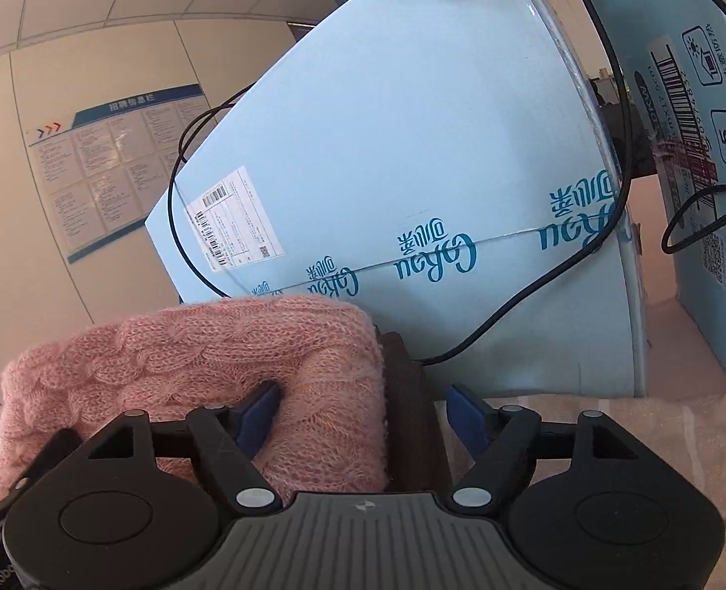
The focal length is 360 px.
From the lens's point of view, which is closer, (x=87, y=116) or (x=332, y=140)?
(x=332, y=140)

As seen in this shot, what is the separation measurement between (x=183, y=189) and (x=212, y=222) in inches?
1.91

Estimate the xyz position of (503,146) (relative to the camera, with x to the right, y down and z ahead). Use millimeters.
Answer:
(58, -61, 136)

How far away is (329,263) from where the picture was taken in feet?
0.78

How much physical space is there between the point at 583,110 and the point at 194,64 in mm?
2543

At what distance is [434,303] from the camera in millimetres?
199

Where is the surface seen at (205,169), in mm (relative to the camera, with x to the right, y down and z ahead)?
(-128, -102, 268)

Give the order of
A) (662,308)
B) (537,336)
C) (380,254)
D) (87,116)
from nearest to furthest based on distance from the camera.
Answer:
1. (537,336)
2. (380,254)
3. (662,308)
4. (87,116)

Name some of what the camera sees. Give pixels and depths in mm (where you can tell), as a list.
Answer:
- dark brown garment (409,398): 148 mm
- patterned cloth (670,443)
- sweater (202,358)

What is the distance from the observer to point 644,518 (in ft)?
0.13

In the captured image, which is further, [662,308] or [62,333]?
[62,333]

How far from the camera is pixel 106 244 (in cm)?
142.3

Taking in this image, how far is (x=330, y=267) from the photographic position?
239mm

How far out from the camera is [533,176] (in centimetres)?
13.4

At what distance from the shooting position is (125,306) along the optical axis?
1.46m

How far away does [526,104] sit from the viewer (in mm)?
120

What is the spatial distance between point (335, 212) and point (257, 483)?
172mm

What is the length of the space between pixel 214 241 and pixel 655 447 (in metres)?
0.35
